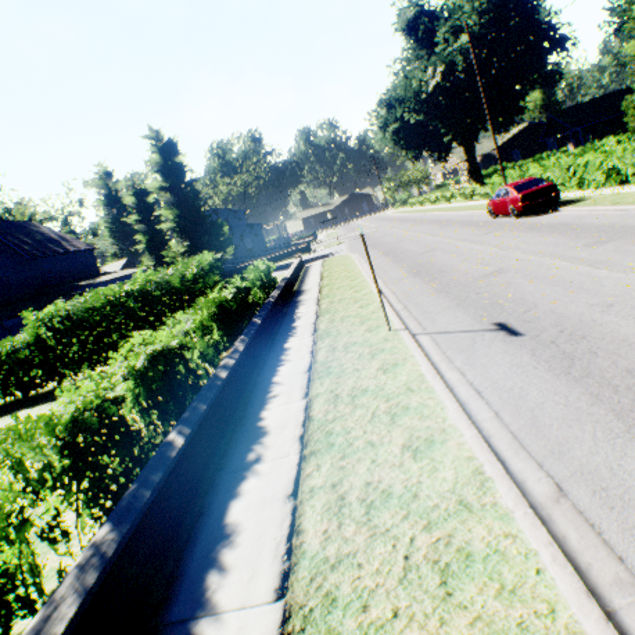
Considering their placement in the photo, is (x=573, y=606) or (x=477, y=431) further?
(x=477, y=431)

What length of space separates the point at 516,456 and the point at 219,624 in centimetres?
319

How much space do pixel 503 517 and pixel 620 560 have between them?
777mm

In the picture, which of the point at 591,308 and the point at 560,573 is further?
the point at 591,308

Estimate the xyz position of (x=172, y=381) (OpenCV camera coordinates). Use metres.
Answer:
(-2.35, 1.02, 7.10)

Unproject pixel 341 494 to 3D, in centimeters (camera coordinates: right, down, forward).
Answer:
(24, 183, 479)

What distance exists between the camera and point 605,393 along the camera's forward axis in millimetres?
5392

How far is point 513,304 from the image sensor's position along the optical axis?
371 inches

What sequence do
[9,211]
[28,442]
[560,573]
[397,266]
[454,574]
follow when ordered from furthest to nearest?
[9,211]
[397,266]
[28,442]
[454,574]
[560,573]

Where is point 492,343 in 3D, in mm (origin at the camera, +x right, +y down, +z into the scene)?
(2962, 409, 7803)

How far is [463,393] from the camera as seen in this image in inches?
252

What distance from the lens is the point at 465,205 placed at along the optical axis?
38.6 m

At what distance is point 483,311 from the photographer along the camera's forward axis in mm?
9612

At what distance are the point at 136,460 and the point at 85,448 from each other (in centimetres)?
104

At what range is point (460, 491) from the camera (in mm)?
4318

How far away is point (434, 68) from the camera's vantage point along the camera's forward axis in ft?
145

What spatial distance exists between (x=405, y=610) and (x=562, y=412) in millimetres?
3074

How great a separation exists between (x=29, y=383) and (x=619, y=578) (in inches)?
666

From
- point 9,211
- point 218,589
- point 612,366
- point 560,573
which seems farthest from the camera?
point 9,211

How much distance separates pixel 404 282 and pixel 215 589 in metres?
12.4

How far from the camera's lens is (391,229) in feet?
131

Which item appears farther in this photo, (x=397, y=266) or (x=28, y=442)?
(x=397, y=266)

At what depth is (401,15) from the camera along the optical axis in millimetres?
46622
